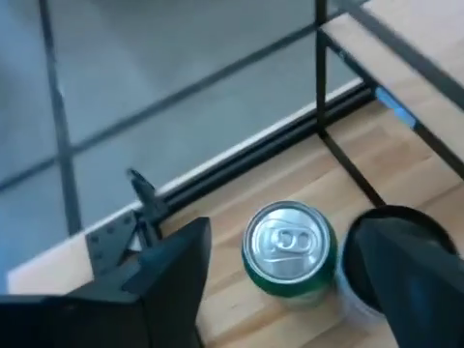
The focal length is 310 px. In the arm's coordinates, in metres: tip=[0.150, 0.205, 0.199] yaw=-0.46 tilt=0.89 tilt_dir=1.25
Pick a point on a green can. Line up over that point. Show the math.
Green can: at (289, 246)
Where the gripper would land: (304, 287)
Gap right in the image ≈ -0.008 m
Gap up in the image ≈ 0.024 m
Image right, in the arm's axes = (cos(yaw), sin(yaw)) = (cos(-0.46), sin(-0.46)) = (0.896, -0.444)
Image up, in the arm's axes = (-sin(yaw), cos(yaw)) = (0.444, 0.896)
Move = gap right × image right + gap up × image up = -0.008 × (0.896, -0.444) + 0.024 × (0.444, 0.896) = (0.003, 0.025) m
Target = tip + move = (0.150, 0.205) + (0.003, 0.025) = (0.153, 0.230) m
Distance to move = √(0.003² + 0.025²) = 0.025 m
Lined up before moving (within 0.02 m)? 0.025 ≥ 0.02, so no
